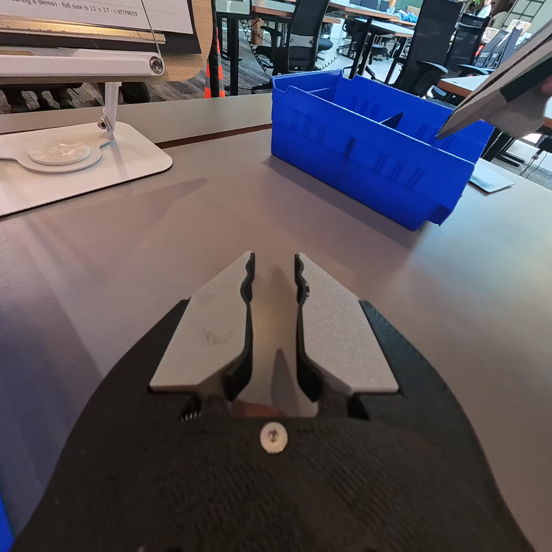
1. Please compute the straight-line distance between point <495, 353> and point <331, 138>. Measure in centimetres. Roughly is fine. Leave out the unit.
31
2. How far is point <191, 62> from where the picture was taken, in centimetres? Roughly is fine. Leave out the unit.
24
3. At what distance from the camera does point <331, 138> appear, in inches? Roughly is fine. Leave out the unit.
12
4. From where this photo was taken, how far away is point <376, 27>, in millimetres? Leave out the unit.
3163
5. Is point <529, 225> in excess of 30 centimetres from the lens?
yes
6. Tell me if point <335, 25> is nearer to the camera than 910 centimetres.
yes
